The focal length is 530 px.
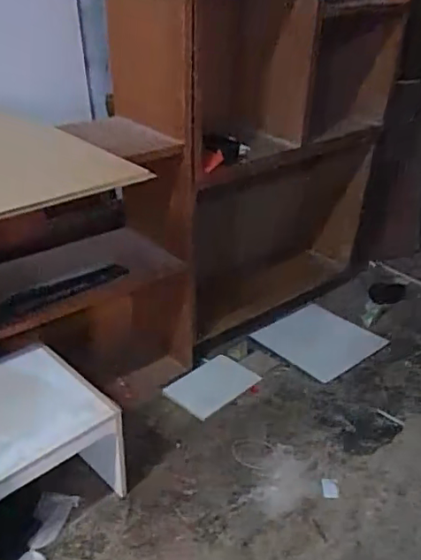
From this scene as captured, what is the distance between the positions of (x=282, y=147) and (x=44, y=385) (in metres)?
1.091

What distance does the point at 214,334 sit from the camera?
7.114 feet

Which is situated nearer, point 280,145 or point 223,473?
point 223,473

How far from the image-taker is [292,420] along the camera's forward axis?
1835mm

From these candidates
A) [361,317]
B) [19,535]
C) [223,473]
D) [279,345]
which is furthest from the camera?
[361,317]

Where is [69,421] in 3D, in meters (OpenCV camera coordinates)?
(-0.358, 0.366, 1.315)

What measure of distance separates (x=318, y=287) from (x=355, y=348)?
47.4 cm

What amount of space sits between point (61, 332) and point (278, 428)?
0.864m

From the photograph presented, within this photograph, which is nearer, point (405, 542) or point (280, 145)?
point (405, 542)

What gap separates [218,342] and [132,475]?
0.720m

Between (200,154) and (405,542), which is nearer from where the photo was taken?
(405,542)

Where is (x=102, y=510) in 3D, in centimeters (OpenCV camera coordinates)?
(-31.0, 66.6, 143.4)

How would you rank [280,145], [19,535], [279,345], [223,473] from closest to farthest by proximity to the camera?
[19,535] → [223,473] → [280,145] → [279,345]

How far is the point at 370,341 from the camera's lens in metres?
2.280

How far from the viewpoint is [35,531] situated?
136.2 centimetres

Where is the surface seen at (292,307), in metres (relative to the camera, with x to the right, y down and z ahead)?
(0.372, 0.144, 2.428)

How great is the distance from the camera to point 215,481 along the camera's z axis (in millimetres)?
1569

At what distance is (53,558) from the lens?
132.0 centimetres

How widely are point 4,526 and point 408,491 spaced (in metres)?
1.203

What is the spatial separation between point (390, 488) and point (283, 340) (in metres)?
0.784

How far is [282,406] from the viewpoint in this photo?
6.199 feet

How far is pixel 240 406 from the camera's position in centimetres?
186.9

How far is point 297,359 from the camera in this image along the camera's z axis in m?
2.126
